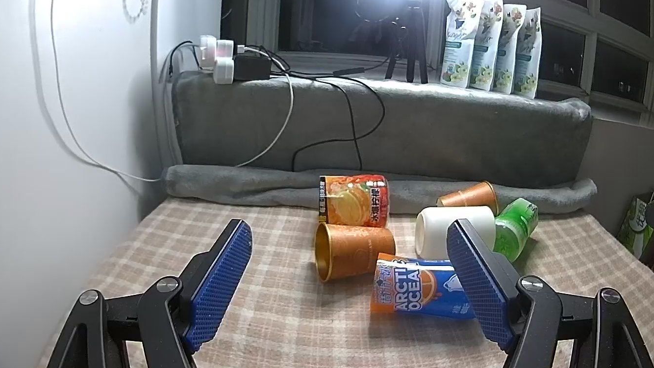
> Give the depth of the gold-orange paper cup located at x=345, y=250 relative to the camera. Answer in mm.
~315 mm
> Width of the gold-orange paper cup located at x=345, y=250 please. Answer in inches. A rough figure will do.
~2 in
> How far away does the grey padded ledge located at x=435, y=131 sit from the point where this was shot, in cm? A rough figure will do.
~50 cm
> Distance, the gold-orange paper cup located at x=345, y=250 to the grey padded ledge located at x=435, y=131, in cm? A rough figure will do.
~27 cm
